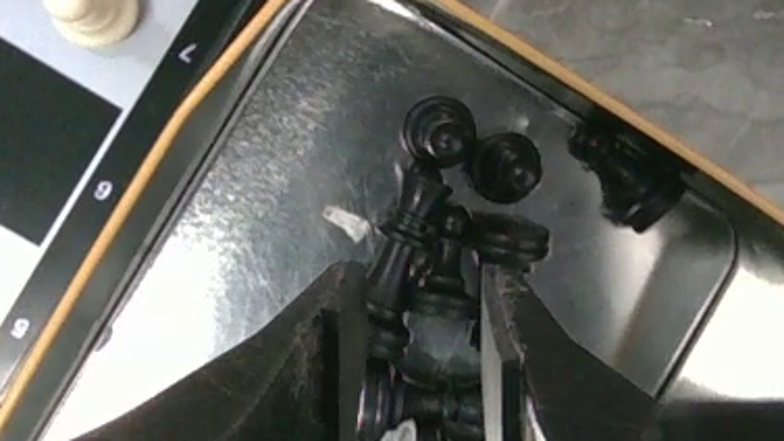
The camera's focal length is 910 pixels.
Question: How far does the camera sit from the shiny metal tray seen at [708, 304]? (Unit: centimeters) No need to be exact. Say it as you would aloud.
Answer: twenty-one centimetres

Question: How far is the black pawn seen at [504, 159] located from the shiny metal tray seen at [708, 304]? (Unit: centimeters) No need to be exact. Say it as you would aloud.
Answer: six centimetres

